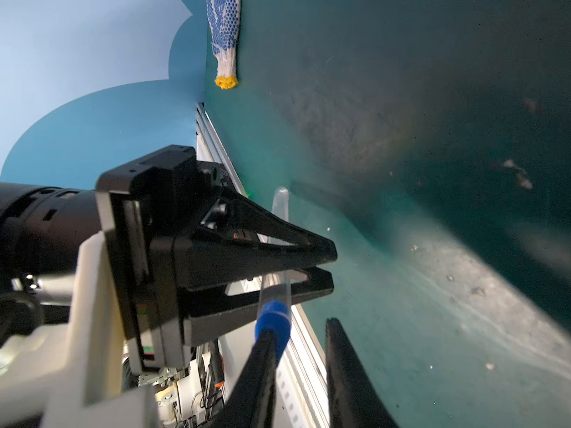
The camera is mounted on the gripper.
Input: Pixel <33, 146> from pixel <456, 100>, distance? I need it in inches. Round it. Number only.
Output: 27
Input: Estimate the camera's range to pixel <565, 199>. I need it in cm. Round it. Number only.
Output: 8
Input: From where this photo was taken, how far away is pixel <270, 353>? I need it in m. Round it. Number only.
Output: 0.09
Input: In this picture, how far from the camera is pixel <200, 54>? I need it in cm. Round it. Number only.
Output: 48
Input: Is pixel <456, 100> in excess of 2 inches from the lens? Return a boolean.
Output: True
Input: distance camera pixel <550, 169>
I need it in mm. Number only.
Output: 81
